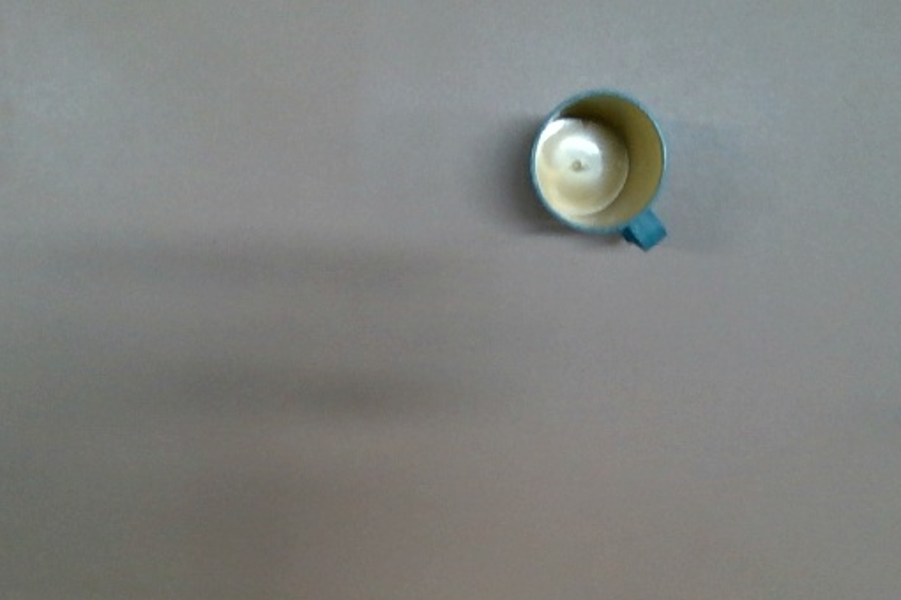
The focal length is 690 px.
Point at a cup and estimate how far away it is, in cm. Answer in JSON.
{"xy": [599, 156], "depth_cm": 50.0}
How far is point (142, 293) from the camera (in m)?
0.546
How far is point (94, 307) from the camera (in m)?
0.551
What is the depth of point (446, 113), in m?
0.499
